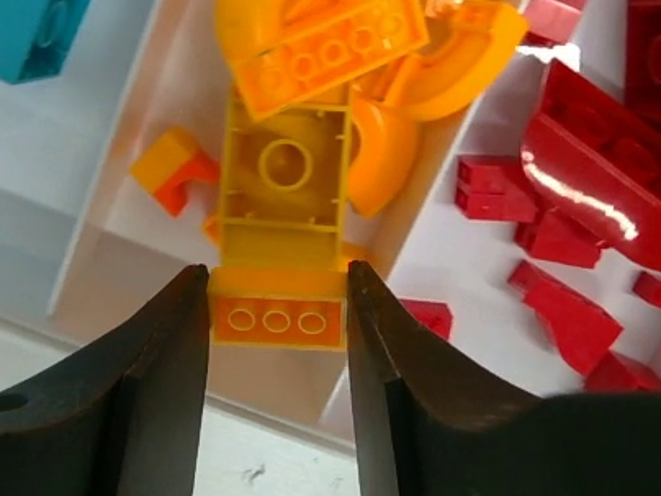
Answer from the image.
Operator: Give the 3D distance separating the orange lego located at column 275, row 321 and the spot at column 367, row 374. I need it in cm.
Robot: 5.0 centimetres
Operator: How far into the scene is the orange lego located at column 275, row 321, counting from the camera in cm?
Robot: It's about 14.7 centimetres away.
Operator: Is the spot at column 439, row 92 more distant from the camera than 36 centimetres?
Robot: No
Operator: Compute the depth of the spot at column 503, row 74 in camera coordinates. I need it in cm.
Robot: Depth: 18.4 centimetres.
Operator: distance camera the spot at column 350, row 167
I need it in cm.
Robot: Estimated at 18.2 centimetres.
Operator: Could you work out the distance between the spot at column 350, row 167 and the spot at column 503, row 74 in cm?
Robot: Looks like 5.2 centimetres.
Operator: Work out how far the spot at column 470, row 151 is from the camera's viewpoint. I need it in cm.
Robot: Close to 19.1 centimetres.
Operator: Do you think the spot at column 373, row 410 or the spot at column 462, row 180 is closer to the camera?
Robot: Closer: the spot at column 373, row 410
